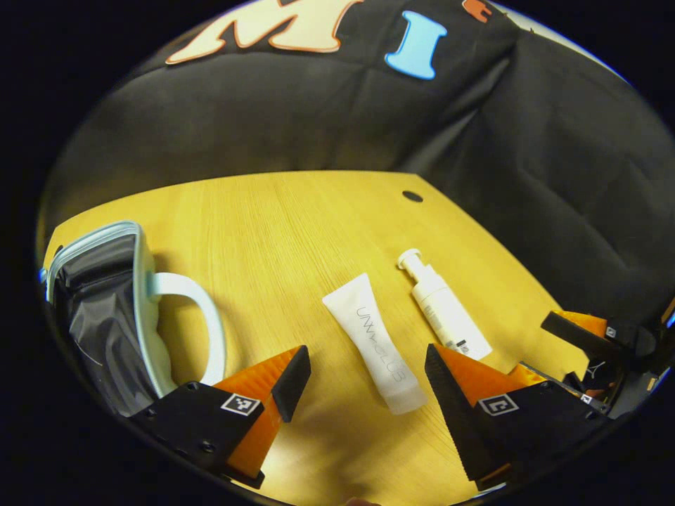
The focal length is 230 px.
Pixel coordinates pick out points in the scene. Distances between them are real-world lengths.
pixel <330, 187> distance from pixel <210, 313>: 37.6 cm
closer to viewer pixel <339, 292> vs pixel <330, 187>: pixel <339, 292>
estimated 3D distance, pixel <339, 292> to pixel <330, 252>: 8.7 cm
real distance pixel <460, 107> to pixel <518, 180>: 33.0 cm
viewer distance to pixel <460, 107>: 49.3 cm
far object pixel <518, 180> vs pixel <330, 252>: pixel <518, 180>
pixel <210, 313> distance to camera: 16.9 cm
